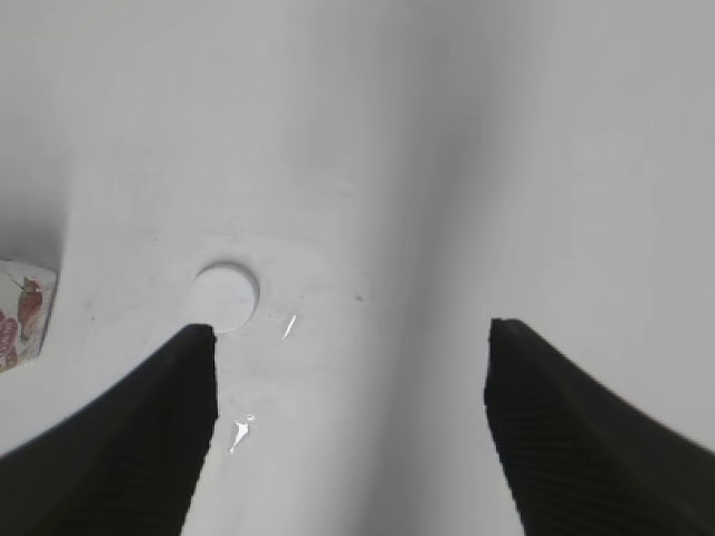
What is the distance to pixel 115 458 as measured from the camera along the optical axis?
7.3 centimetres

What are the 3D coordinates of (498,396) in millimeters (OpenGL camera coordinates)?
(29, -31, -114)

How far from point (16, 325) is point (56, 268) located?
4.3 centimetres

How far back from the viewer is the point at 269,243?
0.331m

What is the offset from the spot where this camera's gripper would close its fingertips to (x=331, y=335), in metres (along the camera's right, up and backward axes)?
(-0.017, -0.029, -0.220)

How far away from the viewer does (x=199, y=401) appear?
0.107 m

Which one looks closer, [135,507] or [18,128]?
[135,507]

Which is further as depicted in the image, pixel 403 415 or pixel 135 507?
pixel 403 415

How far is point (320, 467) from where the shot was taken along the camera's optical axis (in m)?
0.352

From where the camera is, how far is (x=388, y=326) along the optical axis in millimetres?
342

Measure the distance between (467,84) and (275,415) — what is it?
0.768ft

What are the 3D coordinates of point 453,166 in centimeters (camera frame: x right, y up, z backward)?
(5.6, 4.8, -32.9)

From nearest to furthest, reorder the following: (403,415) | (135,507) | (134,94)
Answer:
(135,507) < (134,94) < (403,415)

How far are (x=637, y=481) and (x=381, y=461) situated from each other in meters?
0.309

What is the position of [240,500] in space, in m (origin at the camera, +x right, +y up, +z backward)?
(-0.076, -0.162, -0.352)

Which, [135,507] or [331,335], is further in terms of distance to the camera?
[331,335]

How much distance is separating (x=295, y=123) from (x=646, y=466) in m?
0.282

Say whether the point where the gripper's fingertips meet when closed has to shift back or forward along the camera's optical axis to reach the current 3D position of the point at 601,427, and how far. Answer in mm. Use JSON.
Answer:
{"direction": "back", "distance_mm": 43}

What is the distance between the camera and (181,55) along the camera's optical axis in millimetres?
314

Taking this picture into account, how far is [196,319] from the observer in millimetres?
336

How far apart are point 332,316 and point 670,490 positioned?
0.925 ft

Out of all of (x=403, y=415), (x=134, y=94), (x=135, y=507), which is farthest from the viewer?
(x=403, y=415)

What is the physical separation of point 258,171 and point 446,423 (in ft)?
0.648

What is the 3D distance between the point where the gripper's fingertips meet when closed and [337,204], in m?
0.215

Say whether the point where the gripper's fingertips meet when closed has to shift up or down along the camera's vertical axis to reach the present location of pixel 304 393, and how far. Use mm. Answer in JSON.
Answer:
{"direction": "down", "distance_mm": 66}

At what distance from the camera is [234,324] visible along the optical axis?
0.337 m

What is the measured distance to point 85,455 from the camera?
7.2cm
